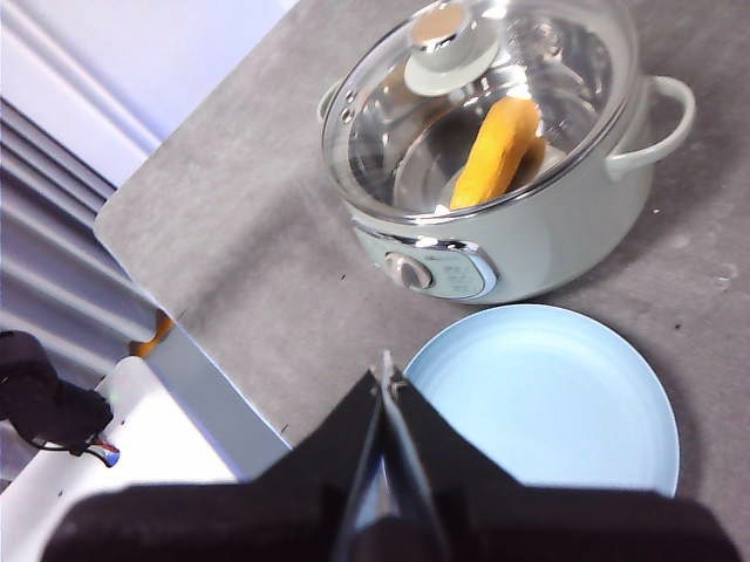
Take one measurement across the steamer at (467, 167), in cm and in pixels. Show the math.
Actual size ~ 23.5 cm
Edges: (365, 248), (636, 34)
Apparent size = sqrt((636 - 365)**2 + (248 - 34)**2) = 345 px
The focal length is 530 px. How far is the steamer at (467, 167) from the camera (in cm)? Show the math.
Distance from the camera = focal length * actual size / apparent size = 530 * 23.5 / 345 = 36.1 cm
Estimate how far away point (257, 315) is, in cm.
56.4
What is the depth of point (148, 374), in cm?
60.3
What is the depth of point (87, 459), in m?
0.568
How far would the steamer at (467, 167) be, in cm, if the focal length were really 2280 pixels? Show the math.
Distance from the camera = focal length * actual size / apparent size = 2280 * 23.5 / 345 = 155.3 cm
